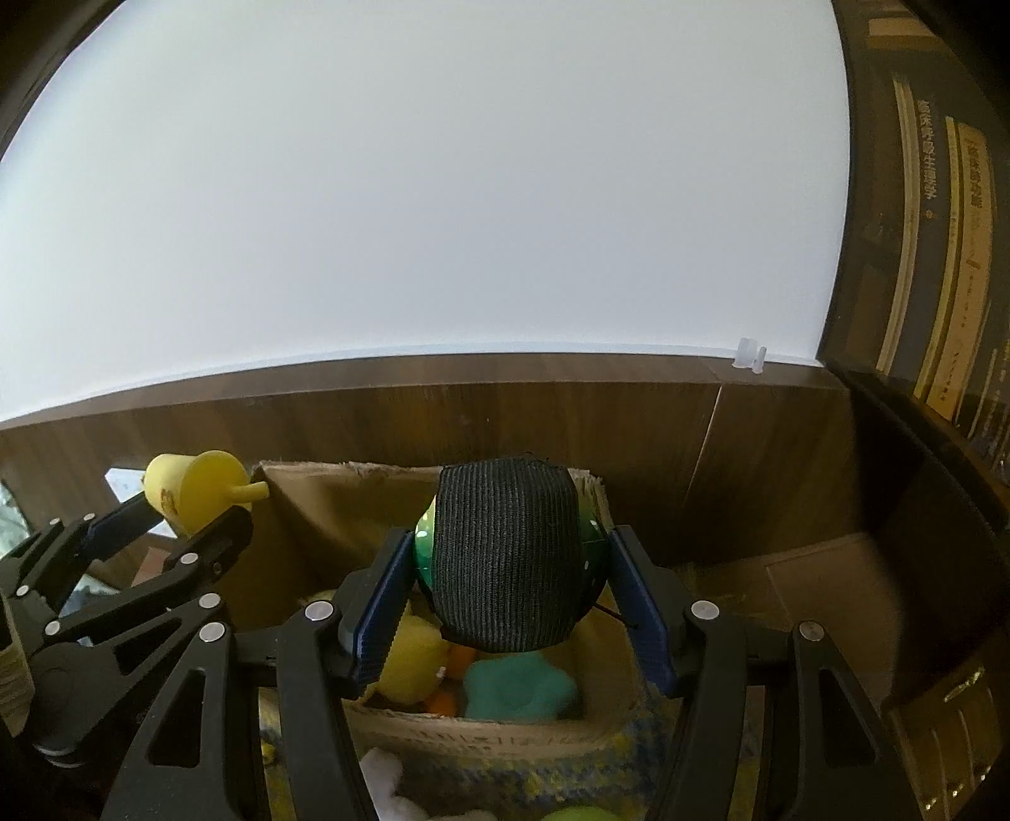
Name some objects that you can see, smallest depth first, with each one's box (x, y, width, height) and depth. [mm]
yellow plush toy: [377, 612, 72, 93], 222 mm
orange toy: [424, 687, 34, 30], 229 mm
teal flower-shaped toy: [463, 652, 115, 71], 233 mm
orange toy: [446, 644, 31, 37], 258 mm
cardboard box: [219, 463, 424, 297], 261 mm

